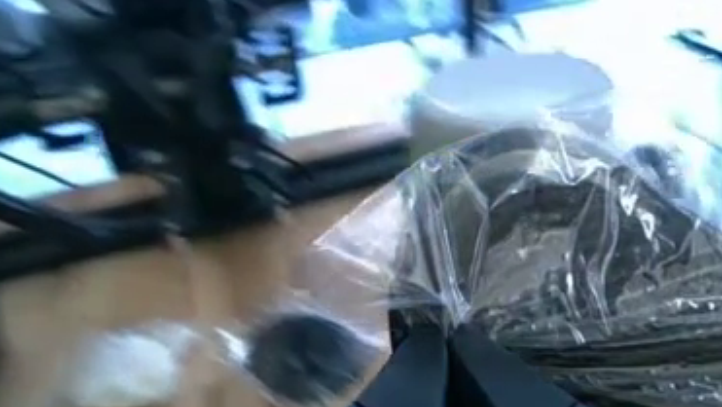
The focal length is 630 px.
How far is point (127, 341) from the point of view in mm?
469

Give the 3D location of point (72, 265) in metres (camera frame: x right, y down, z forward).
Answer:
(-0.277, 0.061, 0.618)

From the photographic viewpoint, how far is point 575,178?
134 mm

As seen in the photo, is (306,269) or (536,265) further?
(306,269)

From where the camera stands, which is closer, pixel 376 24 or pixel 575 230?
pixel 575 230

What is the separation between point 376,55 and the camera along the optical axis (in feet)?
11.978

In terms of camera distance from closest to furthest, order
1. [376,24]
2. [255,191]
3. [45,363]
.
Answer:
[45,363]
[255,191]
[376,24]

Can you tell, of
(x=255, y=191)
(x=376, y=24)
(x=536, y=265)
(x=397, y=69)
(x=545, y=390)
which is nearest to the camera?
(x=545, y=390)

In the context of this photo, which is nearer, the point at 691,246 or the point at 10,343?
the point at 691,246

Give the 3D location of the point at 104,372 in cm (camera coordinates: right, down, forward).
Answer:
(-18.0, 12.0, 44.6)

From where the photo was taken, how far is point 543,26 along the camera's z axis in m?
3.735

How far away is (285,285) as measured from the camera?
55.0cm

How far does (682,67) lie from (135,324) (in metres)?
3.136

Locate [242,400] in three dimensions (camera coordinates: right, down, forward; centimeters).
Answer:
(-8.3, 13.8, 43.9)

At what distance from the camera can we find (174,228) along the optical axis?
61.3cm

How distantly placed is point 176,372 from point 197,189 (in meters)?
0.223

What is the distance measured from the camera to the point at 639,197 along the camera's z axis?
0.441ft

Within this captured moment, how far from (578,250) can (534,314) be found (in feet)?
0.061

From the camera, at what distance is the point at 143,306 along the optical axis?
54.9cm

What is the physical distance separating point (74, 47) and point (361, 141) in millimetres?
399

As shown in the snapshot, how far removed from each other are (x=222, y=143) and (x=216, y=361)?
0.734 feet

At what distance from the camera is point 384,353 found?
0.456 m

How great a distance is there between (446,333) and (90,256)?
594mm
